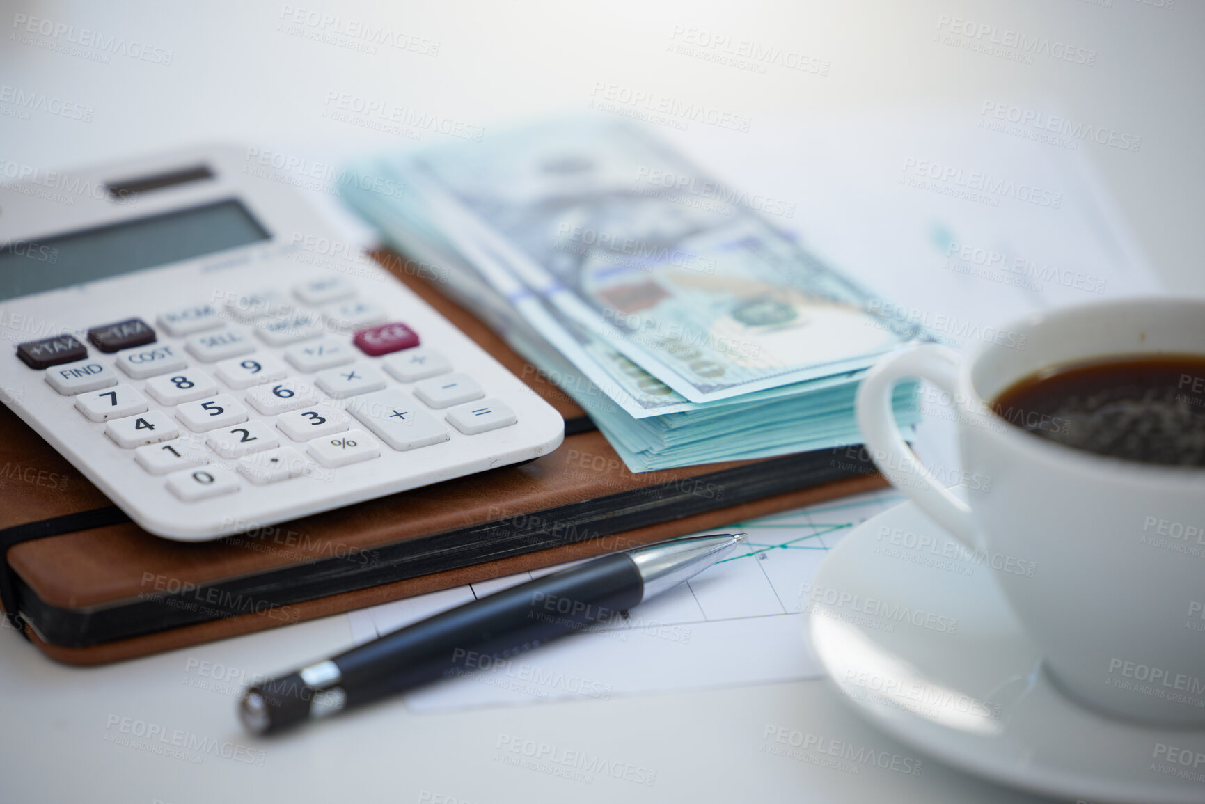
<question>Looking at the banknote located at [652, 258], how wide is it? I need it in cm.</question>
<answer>5.6 centimeters or so.</answer>
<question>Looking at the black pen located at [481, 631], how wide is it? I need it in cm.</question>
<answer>1.2 centimeters or so.</answer>
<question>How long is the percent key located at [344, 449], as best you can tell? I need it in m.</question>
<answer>Somewhere around 0.016 meters.</answer>
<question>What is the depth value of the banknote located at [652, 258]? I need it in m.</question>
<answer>That's 0.496 meters.</answer>
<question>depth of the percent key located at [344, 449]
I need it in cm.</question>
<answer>The camera is 38.8 centimeters from the percent key located at [344, 449].</answer>
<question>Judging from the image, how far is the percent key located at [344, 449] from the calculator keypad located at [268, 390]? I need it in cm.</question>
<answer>approx 3.5 centimeters</answer>
